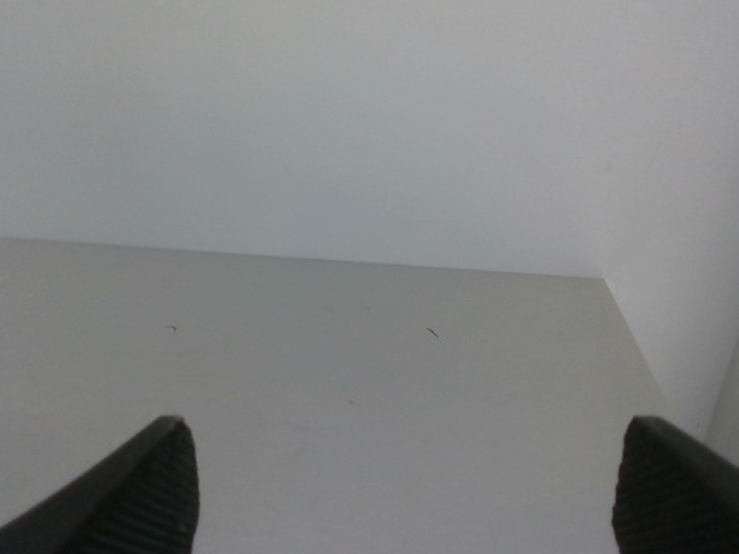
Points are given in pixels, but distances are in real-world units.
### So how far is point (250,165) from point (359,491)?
~33.2 cm

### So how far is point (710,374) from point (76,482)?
~72.3 cm

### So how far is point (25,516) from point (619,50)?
~58.2 cm

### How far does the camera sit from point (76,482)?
~9.1 cm

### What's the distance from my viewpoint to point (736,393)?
~67.6 cm

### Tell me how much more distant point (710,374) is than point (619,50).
~13.6 cm

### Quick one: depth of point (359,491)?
~41.0 cm

